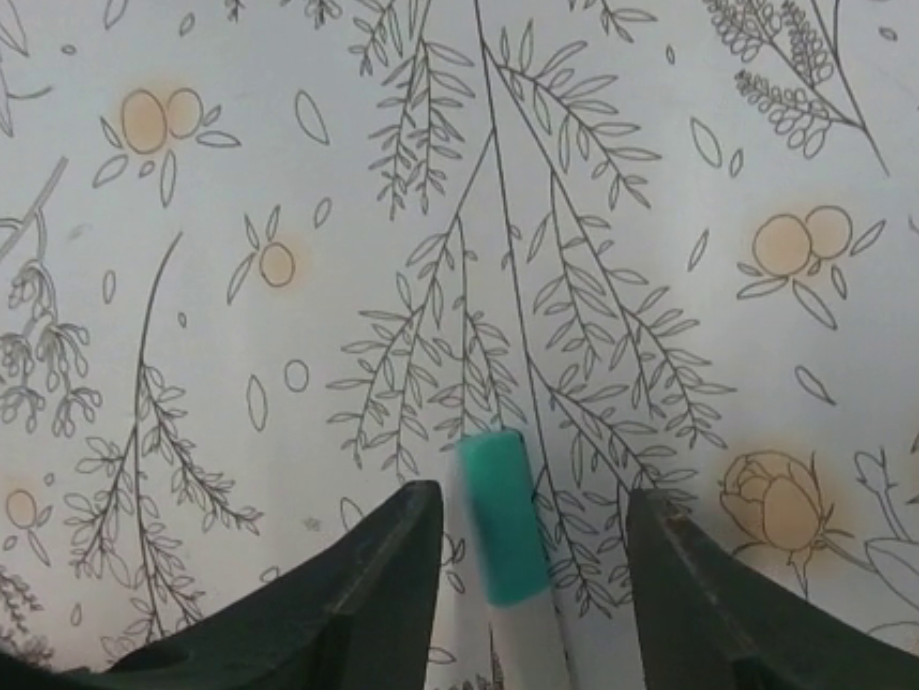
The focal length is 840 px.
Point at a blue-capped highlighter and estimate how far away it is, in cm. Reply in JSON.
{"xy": [498, 478], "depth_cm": 15.5}
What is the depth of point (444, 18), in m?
0.153
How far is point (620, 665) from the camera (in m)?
0.160
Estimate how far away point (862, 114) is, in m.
0.137
